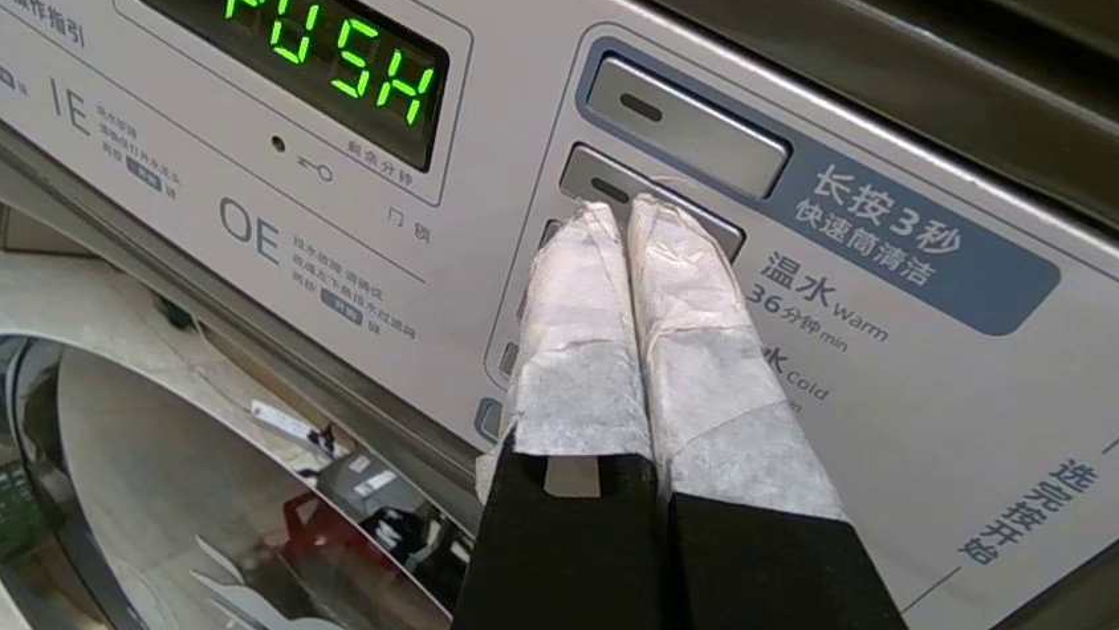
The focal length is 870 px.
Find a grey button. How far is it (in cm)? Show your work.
Location: (647, 108)
Edges: (593, 82), (778, 174)
Size in the image = sqrt((778 - 593)**2 + (174 - 82)**2) = 207 px
True size ~ 2.8 cm
Distance = focal length * true size / size in the image = 870 * 2.8 / 207 = 11.8 cm
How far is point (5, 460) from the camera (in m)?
0.49
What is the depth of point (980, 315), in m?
0.11
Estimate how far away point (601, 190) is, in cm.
13.1
